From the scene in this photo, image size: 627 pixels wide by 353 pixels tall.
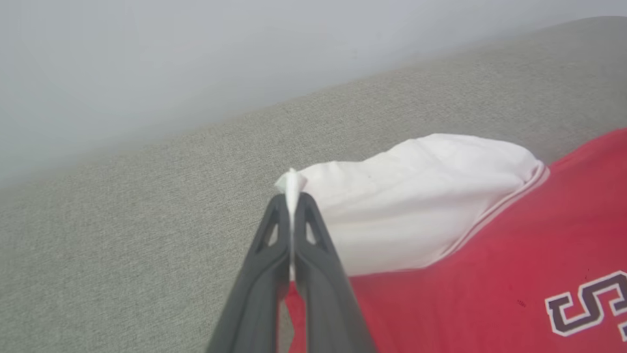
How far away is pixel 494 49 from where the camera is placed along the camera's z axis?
1.413ft

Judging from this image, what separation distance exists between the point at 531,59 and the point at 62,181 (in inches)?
21.56

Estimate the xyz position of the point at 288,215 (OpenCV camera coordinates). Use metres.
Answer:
(-0.007, 0.012, 0.094)

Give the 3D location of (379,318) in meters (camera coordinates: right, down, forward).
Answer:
(0.040, 0.085, 0.190)

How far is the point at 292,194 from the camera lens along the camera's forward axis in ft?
0.330

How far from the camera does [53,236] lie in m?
0.247

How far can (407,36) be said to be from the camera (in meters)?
0.545

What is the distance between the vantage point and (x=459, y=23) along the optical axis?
0.574m

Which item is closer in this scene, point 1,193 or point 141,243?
point 141,243

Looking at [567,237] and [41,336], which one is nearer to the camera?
[41,336]

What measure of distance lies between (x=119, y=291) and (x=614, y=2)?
3.658 feet

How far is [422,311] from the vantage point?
193 mm

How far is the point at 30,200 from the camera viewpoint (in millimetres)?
281

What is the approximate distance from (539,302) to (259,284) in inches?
8.06

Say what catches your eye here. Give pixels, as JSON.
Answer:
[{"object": "white sleeve", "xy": [409, 197]}]

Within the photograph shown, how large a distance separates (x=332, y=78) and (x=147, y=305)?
43.8cm

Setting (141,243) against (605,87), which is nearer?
(141,243)

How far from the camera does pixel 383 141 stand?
11.76 inches
